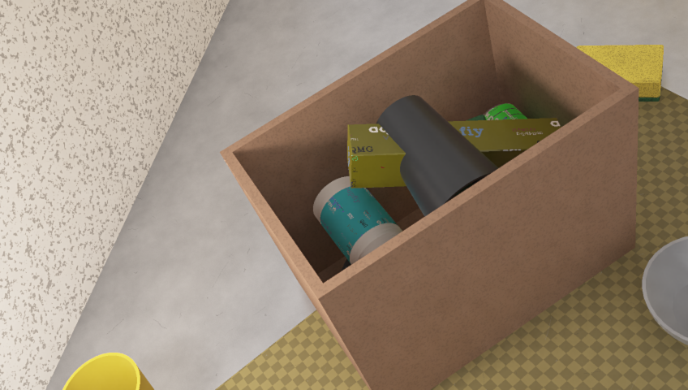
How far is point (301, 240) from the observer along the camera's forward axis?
0.78 meters

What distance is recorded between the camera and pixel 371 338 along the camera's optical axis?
602 millimetres

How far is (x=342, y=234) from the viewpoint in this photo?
68.7cm

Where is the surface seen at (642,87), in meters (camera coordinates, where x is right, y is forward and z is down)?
(0.340, 0.836, -0.123)

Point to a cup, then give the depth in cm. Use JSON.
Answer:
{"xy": [432, 153], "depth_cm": 60.9}

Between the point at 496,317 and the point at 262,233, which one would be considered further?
the point at 262,233

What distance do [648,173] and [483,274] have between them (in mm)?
279

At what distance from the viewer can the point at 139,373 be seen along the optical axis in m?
0.69

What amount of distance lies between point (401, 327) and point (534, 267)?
14.1 cm

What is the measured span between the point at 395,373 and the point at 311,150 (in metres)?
0.22

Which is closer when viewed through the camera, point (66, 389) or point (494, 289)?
point (494, 289)

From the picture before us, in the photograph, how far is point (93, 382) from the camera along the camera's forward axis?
72.3 cm

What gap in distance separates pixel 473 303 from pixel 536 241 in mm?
77

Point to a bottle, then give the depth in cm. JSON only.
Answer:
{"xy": [353, 218], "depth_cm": 68.4}

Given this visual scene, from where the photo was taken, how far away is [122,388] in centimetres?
74.4

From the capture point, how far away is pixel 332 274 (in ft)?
2.69

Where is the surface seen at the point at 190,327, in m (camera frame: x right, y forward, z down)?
(-0.175, 0.835, 0.150)

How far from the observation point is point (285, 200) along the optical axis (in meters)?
0.73

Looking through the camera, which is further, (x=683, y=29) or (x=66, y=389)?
(x=683, y=29)
